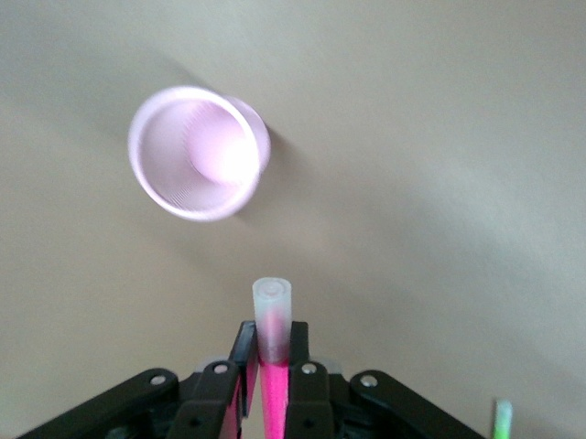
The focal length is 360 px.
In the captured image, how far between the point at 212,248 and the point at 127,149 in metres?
0.126

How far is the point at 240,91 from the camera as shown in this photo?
31.4cm

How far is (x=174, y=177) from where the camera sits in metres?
0.289

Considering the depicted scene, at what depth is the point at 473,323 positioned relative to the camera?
1.237 feet

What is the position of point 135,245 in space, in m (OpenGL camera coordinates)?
(-0.168, -0.023, -0.370)

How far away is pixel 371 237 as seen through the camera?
13.87 inches

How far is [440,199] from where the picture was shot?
33.5cm

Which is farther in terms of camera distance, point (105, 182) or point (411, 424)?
point (105, 182)

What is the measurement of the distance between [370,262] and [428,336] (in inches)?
4.41

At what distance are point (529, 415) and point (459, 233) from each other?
253 millimetres

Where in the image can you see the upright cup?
(199, 153)

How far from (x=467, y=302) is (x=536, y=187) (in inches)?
5.17

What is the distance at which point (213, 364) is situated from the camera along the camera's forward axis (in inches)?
4.75

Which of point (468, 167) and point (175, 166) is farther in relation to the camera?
point (468, 167)

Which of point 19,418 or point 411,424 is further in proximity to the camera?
point 19,418

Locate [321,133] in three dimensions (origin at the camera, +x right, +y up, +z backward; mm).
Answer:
(24, 81, -322)

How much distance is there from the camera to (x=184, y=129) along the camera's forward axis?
1.009 feet

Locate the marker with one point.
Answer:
(272, 366)

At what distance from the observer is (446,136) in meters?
0.316
